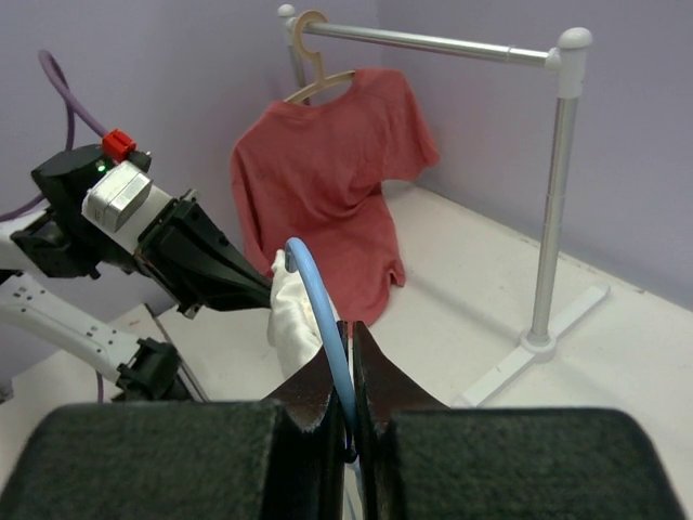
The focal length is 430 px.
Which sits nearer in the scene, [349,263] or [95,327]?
[95,327]

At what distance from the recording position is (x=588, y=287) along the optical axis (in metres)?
0.791

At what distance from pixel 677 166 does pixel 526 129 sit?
0.260m

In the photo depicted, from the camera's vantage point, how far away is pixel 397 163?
1002 mm

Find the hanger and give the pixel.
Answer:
[314,283]

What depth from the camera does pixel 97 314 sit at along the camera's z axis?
87.1 centimetres

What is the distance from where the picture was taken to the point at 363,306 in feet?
2.688

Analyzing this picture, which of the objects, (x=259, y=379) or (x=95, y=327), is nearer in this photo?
(x=95, y=327)

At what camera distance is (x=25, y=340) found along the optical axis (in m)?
0.803

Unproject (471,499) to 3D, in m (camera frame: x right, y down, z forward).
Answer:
(0.008, 0.016, 0.029)

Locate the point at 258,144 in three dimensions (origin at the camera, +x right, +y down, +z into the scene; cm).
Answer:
(-17.1, -21.5, 74.9)

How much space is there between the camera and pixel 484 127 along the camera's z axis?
888 millimetres

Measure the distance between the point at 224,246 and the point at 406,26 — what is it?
76.5 centimetres

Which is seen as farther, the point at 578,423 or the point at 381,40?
the point at 381,40

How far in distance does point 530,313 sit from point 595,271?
17.4 centimetres

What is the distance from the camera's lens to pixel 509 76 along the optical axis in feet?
2.567

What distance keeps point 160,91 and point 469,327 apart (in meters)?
0.699

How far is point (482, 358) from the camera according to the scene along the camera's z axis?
0.712 m
